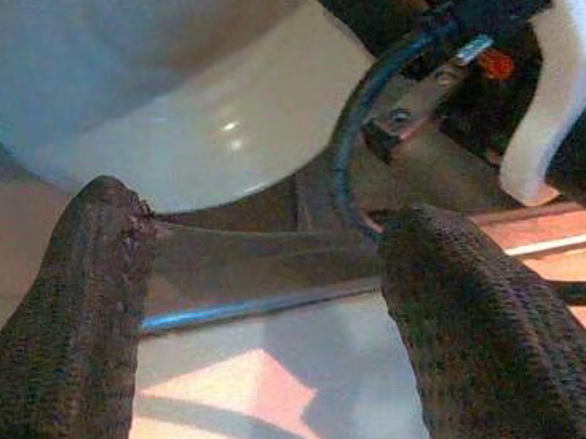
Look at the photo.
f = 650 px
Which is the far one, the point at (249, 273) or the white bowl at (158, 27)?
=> the white bowl at (158, 27)
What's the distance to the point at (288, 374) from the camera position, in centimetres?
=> approx. 19.0 centimetres
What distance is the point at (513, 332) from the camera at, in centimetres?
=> approx. 7.1 centimetres
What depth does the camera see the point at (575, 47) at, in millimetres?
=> approx. 154 millimetres
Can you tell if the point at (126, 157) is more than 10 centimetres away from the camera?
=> yep
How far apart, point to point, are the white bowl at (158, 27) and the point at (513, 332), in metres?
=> approx. 0.227 metres
